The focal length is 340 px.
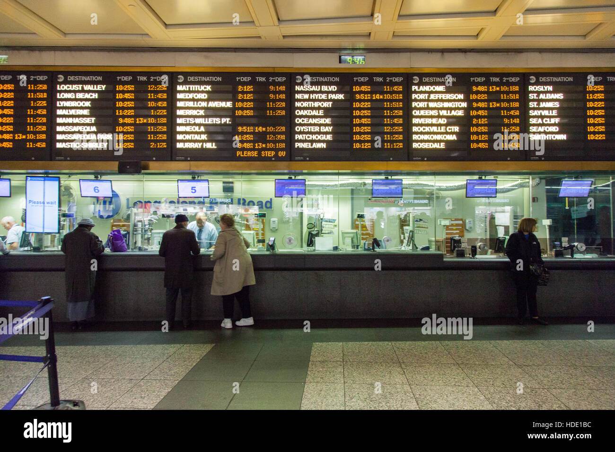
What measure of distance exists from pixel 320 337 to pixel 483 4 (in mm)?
4946

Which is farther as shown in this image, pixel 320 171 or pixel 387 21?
pixel 320 171

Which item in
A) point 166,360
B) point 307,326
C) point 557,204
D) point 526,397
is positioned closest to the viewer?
point 526,397

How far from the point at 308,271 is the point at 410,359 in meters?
2.17

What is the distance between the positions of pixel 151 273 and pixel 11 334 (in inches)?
138

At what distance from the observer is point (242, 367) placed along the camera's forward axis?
12.6 feet

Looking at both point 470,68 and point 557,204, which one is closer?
point 470,68

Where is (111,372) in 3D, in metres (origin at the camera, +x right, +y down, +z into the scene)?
(-2.13, 1.59, 3.72)

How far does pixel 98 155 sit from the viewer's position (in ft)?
17.6

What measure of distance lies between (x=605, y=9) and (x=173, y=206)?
795 cm

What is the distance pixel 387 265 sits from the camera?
5.56 m

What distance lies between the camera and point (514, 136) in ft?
17.7

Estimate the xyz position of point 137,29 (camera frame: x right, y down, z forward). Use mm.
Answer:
(-2546, -2942, 5129)

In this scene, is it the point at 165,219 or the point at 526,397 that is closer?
the point at 526,397

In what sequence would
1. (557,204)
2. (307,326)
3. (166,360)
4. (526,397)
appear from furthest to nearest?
(557,204) → (307,326) → (166,360) → (526,397)

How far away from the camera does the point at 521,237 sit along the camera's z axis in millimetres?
5426

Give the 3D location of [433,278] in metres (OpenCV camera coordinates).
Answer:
(2.06, 0.85, 5.59)

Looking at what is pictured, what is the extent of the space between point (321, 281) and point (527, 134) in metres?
4.00

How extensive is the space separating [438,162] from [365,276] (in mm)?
2150

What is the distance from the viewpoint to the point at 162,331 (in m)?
5.11

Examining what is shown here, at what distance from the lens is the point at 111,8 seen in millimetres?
4555

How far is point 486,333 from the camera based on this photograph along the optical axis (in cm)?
491

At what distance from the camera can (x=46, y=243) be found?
6441mm
